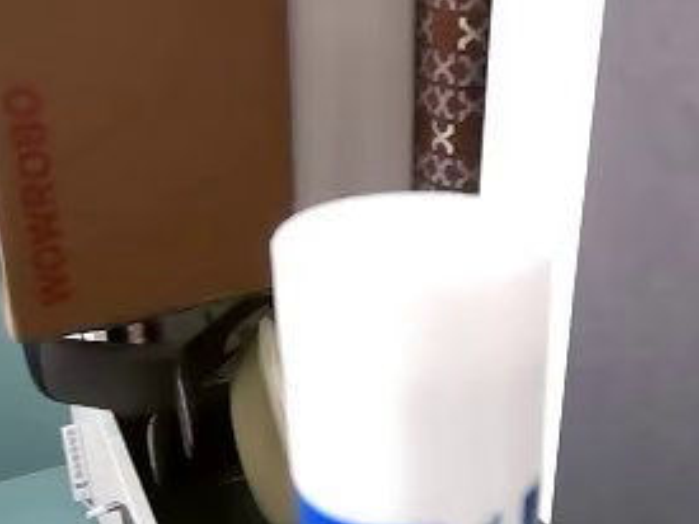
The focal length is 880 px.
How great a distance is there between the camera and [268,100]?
69.8 centimetres

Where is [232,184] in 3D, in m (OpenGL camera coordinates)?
(-0.092, 0.062, -0.716)

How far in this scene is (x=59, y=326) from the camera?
703mm

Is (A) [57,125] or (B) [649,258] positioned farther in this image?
(A) [57,125]

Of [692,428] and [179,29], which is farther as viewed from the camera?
[179,29]

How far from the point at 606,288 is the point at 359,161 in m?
0.422

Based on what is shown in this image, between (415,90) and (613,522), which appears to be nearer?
(613,522)

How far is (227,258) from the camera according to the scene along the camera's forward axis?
2.440 ft

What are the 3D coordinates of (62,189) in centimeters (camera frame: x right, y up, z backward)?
(-20.2, 5.2, -65.9)

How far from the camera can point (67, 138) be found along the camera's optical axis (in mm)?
645

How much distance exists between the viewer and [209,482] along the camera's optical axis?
2.314 metres

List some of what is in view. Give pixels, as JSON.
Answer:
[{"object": "marker", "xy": [413, 522]}]

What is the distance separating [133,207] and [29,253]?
78 mm

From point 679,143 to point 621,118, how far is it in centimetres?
3.2

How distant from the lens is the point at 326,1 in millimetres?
684

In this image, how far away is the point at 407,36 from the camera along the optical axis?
732 millimetres

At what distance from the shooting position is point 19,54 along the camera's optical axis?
0.609 meters

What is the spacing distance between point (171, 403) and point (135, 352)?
0.126m
